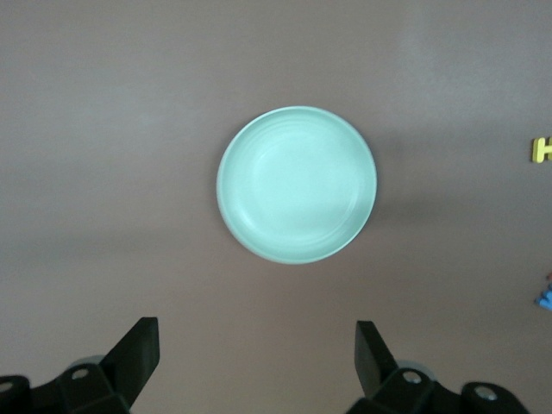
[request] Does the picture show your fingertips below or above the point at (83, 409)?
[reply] Above.
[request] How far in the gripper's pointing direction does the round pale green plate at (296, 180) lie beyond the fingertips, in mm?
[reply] 287 mm.
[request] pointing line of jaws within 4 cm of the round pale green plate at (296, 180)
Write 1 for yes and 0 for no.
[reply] 0
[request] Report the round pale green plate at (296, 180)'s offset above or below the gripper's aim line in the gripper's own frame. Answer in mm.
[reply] 77 mm up.
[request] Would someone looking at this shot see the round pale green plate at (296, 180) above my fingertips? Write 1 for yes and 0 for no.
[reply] 1.
